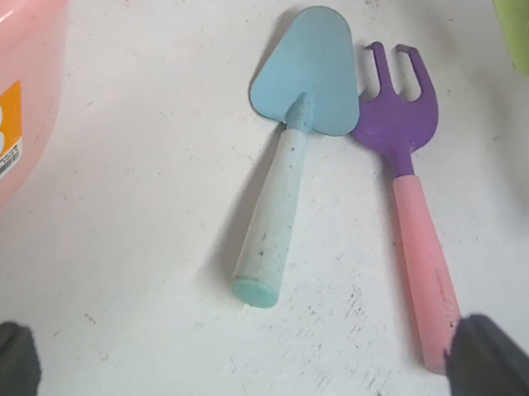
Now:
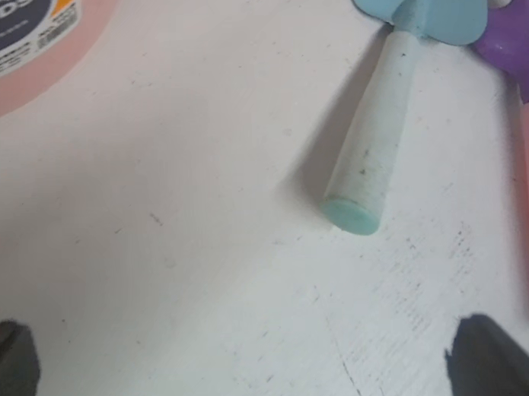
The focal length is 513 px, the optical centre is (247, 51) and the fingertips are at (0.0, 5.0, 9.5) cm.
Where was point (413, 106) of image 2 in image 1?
[305, 191]
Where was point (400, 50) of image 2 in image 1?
[290, 145]
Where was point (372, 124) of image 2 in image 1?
[268, 211]
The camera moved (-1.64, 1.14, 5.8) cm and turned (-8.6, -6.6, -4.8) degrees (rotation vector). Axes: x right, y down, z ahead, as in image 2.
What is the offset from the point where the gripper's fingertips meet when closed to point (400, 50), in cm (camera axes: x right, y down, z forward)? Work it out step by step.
In image 1: (290, 145)
Lens distortion: small
Corrected for the turn = (290, 145) rotated by (8.6, 6.6, 4.8) degrees = (344, 74)
Disparity in x = 344 - 400 = -56 px
Pixels from centre = 344 - 247 = 97 px
Depth = (focal length * move right - pixels from centre * move ahead) / disparity = (513 * (-1.64) - 97 * 5.8) / (-56) = (-841.32 - 562.6) / (-56) = -1403.92 / (-56) = 25.1 cm
Right of the camera = (x - centre x) * depth / focal length = (400 - 247) * 25.1 / 513 = 7.5 cm
Down from the camera = (y - centre y) * depth / focal length = (50 - 51) * 25.1 / 513 = 0.0 cm
Offset = (right, down, depth) - fingertips = (7.5, 0.0, 25.1) - (0.0, 5.0, 9.5) = (7.5, -5.0, 15.6) cm
Between the fingers? no
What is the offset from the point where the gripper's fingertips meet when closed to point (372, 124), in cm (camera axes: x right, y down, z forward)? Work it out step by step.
In image 1: (268, 211)
Lens distortion: small
Corrected for the turn = (268, 211) rotated by (8.6, 6.6, 4.8) degrees = (316, 134)
Disparity in x = 316 - 372 = -56 px
Pixels from centre = 316 - 247 = 69 px
Depth = (focal length * move right - pixels from centre * move ahead) / disparity = (513 * (-1.64) - 69 * 5.8) / (-56) = (-841.32 - 400.2) / (-56) = -1241.52 / (-56) = 22.2 cm
Right of the camera ≈ 5.4 cm
Down from the camera ≈ 2.9 cm
Offset = (right, down, depth) - fingertips = (5.4, 2.9, 22.2) - (0.0, 5.0, 9.5) = (5.4, -2.1, 12.7) cm
Between the fingers? no
